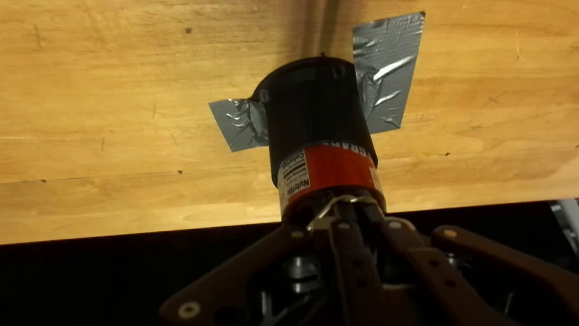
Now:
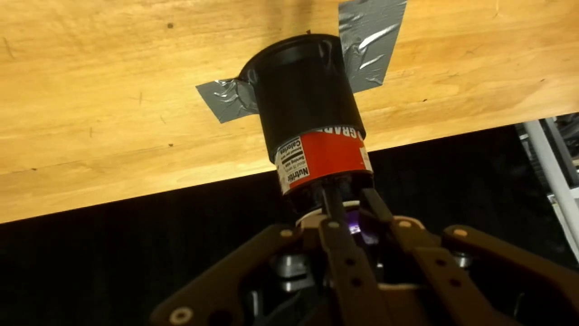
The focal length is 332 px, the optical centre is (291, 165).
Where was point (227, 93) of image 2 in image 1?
[239, 116]
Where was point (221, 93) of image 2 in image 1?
[233, 115]
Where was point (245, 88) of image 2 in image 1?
[257, 111]
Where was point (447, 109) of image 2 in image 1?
[473, 169]
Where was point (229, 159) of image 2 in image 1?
[239, 199]
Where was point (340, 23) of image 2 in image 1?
[354, 48]
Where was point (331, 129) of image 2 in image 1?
[338, 144]
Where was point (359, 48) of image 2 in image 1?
[374, 78]
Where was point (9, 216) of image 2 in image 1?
[12, 236]
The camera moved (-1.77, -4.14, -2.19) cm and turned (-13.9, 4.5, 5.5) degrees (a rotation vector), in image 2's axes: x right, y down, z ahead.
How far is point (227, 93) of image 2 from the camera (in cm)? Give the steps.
In image 1: (239, 116)
Lens distortion: small
Corrected for the turn = (239, 116) rotated by (13.9, -4.5, -5.5) degrees = (198, 35)
Disparity in y = 35 - 93 = -58 px
Pixels from centre = 35 - 165 = -130 px
Depth = (focal length * move down - pixels from centre * move ahead) / disparity = (332 * (-4.14) - (-130) * (-2.19)) / (-58) = (-1374.48 - 284.7) / (-58) = -1659.18 / (-58) = 28.6 cm
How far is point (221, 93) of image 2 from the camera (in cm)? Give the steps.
In image 1: (233, 115)
Lens distortion: small
Corrected for the turn = (233, 115) rotated by (13.9, -4.5, -5.5) degrees = (192, 34)
Disparity in y = 34 - 93 = -59 px
Pixels from centre = 34 - 165 = -131 px
Depth = (focal length * move down - pixels from centre * move ahead) / disparity = (332 * (-4.14) - (-131) * (-2.19)) / (-59) = (-1374.48 - 286.89) / (-59) = -1661.37 / (-59) = 28.2 cm
